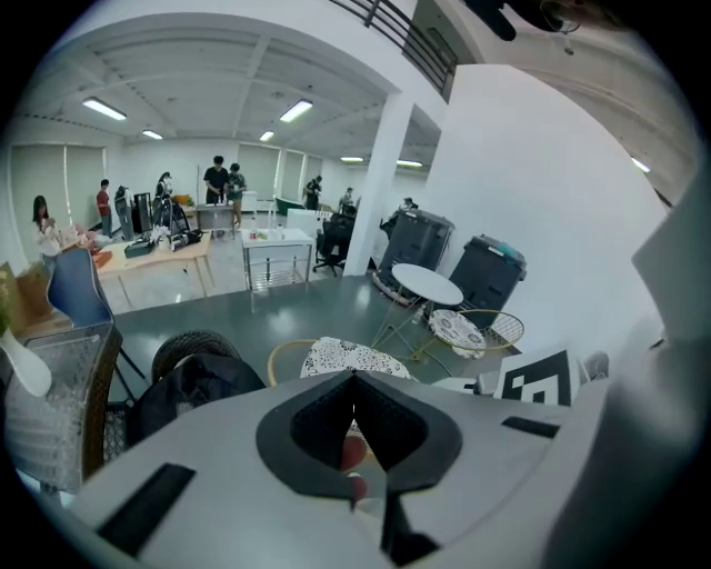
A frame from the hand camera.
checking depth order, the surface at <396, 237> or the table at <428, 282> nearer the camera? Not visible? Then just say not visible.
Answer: the table at <428, 282>
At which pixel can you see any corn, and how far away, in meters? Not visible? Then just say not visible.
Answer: not visible
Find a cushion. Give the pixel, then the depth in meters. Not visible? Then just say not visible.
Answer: <349, 359>, 0.66 meters
